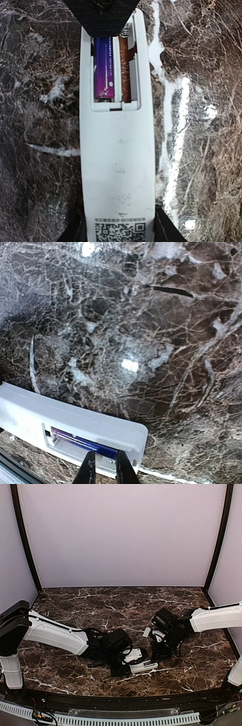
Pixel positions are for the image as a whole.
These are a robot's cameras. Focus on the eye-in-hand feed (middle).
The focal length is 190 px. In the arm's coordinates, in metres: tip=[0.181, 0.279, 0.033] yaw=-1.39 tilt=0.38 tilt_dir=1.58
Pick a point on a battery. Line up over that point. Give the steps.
Battery: pixel (82, 441)
Going straight down, the gripper lands at: (108, 452)
Offset right in the picture ≈ -0.016 m
Offset up in the picture ≈ 0.003 m
Picture right, in the arm's axes = (cos(yaw), sin(yaw)) = (cos(-1.39), sin(-1.39)) = (0.180, -0.984)
Picture up, in the arm's axes = (-sin(yaw), cos(yaw)) = (0.984, 0.180)
Move = offset right × picture right + offset up × picture up = -0.016 × (0.180, -0.984) + 0.003 × (0.984, 0.180) = (0.000, 0.016) m
Target = tip + move = (0.181, 0.279) + (0.000, 0.016) = (0.181, 0.295) m
Distance to move = √(0.000² + 0.016²) = 0.016 m
Lined up to begin with (within 0.02 m)? 0.016 < 0.02, so yes
